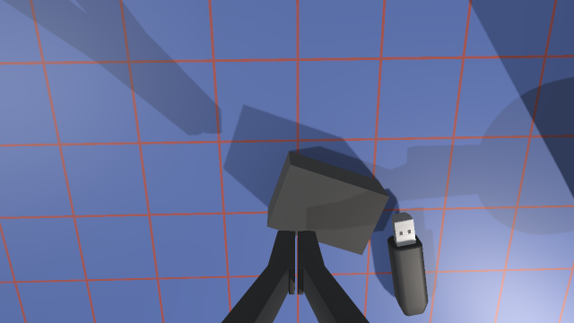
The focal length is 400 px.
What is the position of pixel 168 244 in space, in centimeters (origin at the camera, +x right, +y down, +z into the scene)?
(-5.3, 3.7, 17.9)

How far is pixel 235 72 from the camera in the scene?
15.6 cm

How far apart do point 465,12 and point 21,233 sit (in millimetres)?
205

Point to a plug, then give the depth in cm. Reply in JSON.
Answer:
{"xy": [407, 266], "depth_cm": 17.1}

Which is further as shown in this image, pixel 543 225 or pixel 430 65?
pixel 543 225

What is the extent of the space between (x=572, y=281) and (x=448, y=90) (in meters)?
0.116

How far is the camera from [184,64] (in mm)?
154

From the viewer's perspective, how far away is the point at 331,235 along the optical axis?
0.524 feet

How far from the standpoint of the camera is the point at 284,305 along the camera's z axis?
19.1 cm

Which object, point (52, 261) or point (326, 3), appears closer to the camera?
point (326, 3)

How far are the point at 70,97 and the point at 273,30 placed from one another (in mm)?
84

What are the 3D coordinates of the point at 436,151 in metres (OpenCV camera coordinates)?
(0.063, -0.004, 0.168)

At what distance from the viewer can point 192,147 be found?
0.165 meters

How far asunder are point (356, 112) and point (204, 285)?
0.345 ft

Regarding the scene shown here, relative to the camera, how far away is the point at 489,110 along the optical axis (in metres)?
0.163

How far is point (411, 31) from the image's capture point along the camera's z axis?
6.01 inches

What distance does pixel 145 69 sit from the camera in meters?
0.154

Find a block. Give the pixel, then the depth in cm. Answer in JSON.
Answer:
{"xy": [326, 203], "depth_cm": 15.5}
